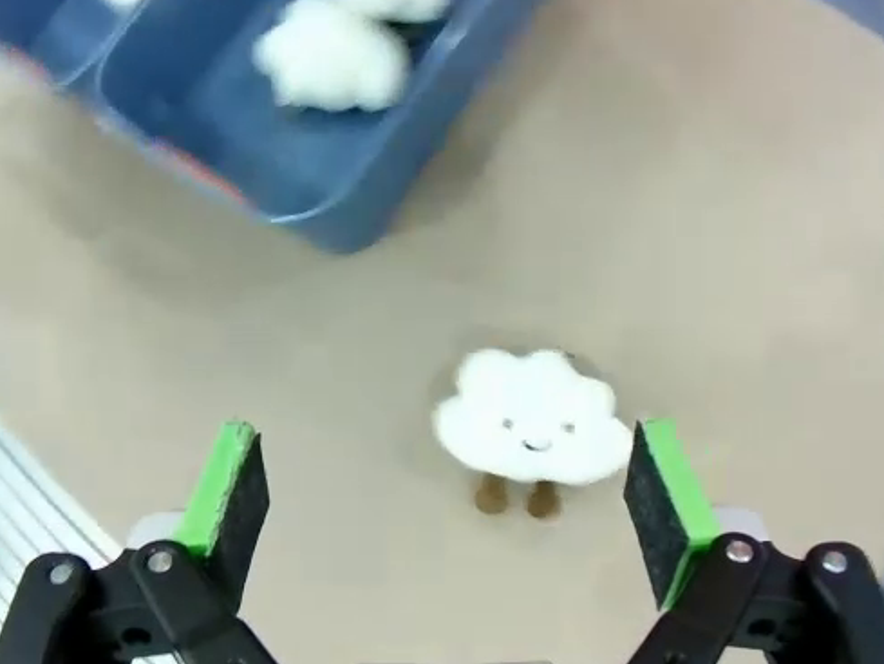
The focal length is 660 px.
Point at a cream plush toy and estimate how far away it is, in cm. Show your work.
Position in the image: (526, 418)
Edges: (462, 462), (602, 382)
Apparent span = √((602 - 462)² + (462 - 382)²) = 161 px
Physical span ≈ 8.5 cm
Distance from the camera = focal length · physical span / apparent span = 660 · 8.5 / 161 = 34.8 cm
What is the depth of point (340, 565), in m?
0.37
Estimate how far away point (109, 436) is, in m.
0.41
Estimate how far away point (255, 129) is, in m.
0.43
